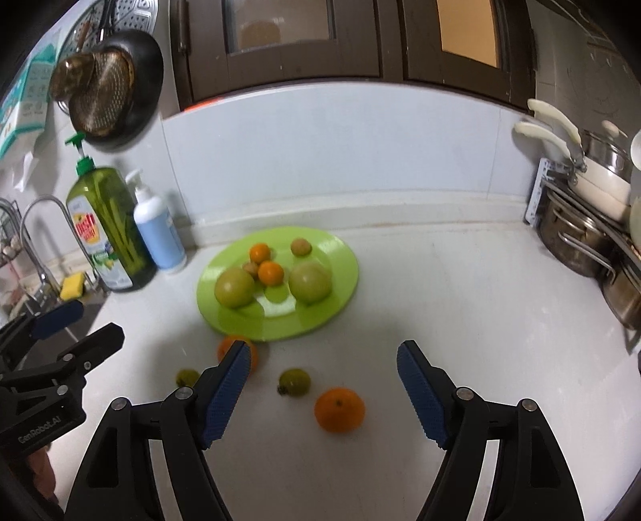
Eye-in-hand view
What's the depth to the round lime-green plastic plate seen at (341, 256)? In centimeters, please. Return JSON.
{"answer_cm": 34.1}
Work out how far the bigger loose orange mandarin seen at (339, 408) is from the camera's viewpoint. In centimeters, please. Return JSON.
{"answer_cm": 17.0}
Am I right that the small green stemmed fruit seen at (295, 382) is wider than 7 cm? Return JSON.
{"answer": false}
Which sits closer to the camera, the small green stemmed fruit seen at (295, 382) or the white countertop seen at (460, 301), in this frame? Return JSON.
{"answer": "small green stemmed fruit"}
